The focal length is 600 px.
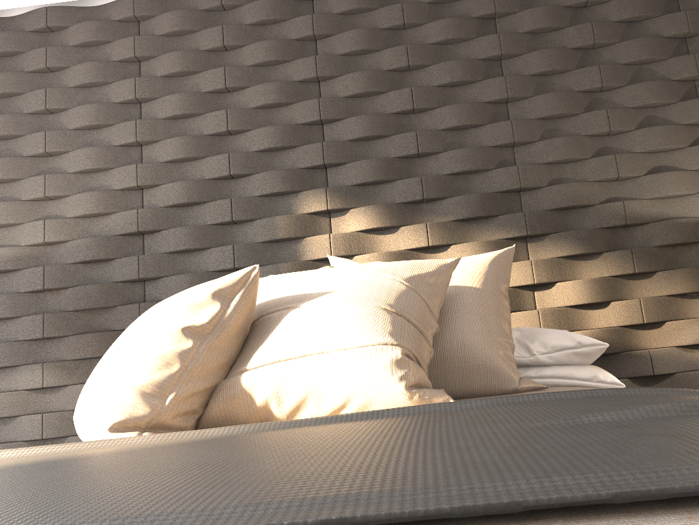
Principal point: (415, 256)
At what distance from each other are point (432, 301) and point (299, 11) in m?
1.75

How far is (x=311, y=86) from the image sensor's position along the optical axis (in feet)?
8.61

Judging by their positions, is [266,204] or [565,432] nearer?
[565,432]

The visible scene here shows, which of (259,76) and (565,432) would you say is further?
(259,76)

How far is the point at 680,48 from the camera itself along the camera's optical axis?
258 centimetres

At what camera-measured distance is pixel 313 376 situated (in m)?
1.31

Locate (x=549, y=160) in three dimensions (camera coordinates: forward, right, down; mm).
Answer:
(2480, 552, -397)

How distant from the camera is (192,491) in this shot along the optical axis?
54 cm

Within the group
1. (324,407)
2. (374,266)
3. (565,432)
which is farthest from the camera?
(374,266)

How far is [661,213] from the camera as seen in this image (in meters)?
2.44

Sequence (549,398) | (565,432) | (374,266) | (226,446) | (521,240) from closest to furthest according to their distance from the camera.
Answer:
(565,432)
(226,446)
(549,398)
(374,266)
(521,240)

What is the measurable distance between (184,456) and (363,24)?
2285mm

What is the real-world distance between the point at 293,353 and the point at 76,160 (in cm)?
183

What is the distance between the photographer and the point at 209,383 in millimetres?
1344

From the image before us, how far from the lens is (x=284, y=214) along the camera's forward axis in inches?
99.4

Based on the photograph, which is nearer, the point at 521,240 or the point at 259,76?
the point at 521,240

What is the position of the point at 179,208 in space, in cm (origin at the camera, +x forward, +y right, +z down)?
(255, -100, -20)

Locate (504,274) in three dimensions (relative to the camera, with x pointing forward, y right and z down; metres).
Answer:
(1.89, 0.28, 0.06)

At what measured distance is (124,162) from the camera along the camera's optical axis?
2.59 meters

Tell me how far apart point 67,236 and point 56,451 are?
1780mm

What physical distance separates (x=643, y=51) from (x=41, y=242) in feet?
8.70

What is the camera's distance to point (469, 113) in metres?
2.52

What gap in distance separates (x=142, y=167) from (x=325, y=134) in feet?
2.59
